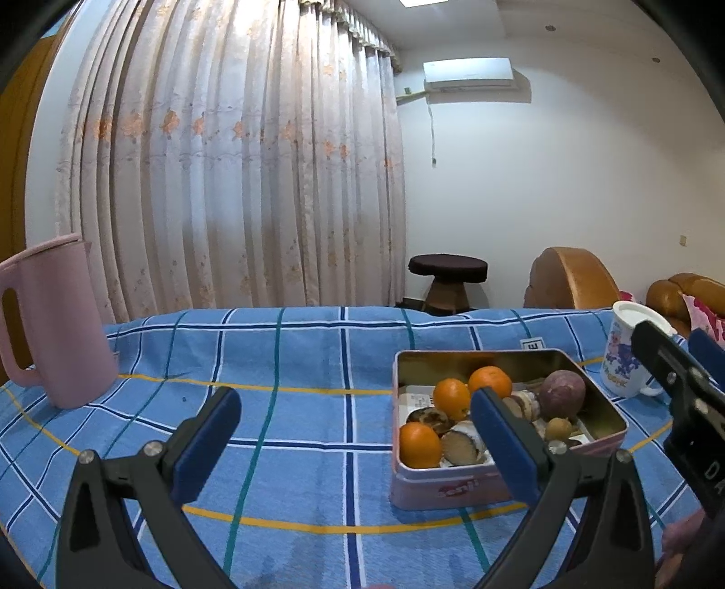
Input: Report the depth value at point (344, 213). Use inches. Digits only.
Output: 67.3
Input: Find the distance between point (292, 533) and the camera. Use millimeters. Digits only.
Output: 131
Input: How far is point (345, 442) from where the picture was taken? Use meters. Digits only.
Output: 0.217
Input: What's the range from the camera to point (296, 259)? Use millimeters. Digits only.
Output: 1330
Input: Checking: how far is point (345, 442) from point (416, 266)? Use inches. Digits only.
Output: 71.8
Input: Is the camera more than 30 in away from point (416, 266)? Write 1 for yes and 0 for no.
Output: 1
